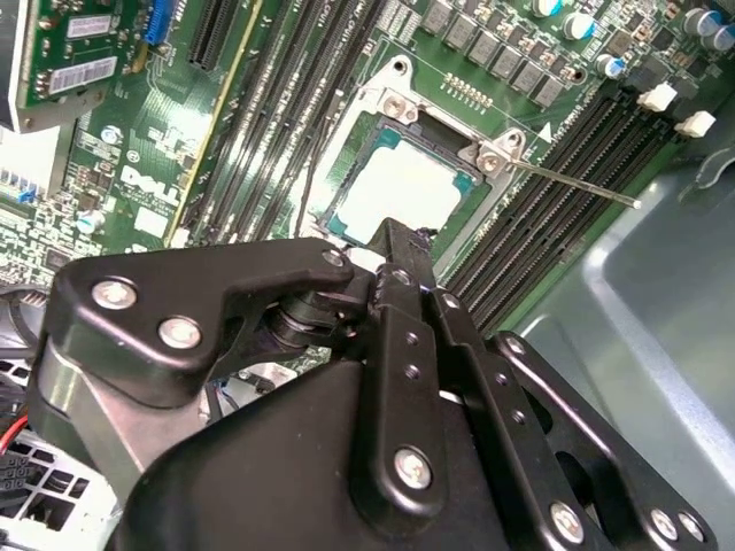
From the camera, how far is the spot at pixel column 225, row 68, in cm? About 17.8 centimeters.
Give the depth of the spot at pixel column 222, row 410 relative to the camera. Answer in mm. About 241 millimeters.
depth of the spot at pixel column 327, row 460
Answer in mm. About 64 millimeters.
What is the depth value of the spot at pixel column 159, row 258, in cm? About 7.9 centimeters.
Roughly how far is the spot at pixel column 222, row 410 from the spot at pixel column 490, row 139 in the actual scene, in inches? About 7.4 inches.
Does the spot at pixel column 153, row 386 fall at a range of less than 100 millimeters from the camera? Yes.
